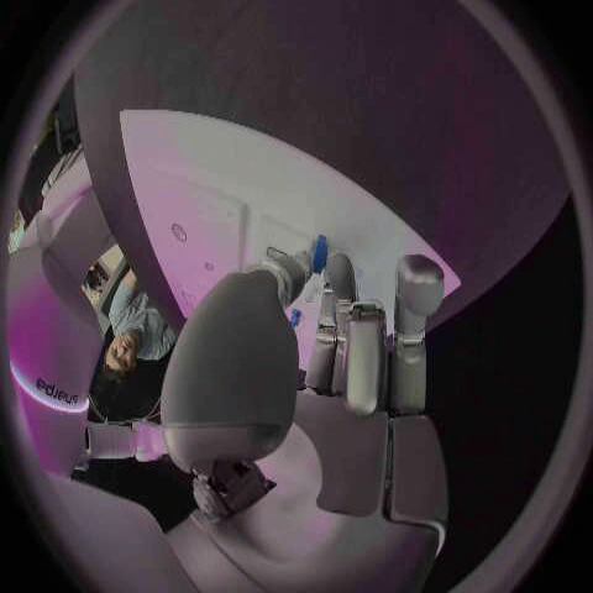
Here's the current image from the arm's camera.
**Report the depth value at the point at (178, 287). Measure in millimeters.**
273 mm.

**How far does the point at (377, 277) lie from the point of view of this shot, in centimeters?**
15.8 cm.

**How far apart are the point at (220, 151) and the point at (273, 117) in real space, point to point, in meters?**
0.048 m.

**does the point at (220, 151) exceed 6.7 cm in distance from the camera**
Yes.

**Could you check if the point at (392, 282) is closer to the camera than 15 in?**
Yes.

